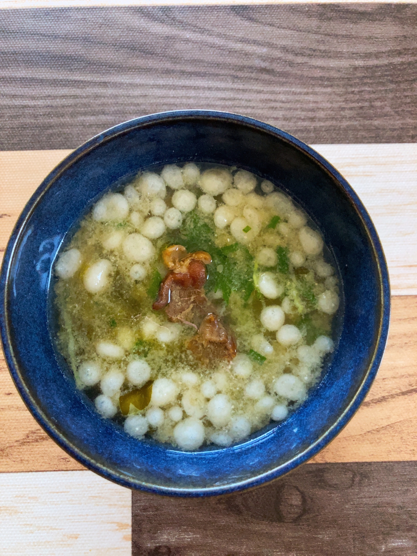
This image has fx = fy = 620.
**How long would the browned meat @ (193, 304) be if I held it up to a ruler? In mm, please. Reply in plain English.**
The real-world length of the browned meat @ (193, 304) comes to approximately 46 mm.

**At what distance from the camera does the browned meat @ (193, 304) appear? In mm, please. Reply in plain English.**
The camera's distance to the browned meat @ (193, 304) comes out to 237 mm.

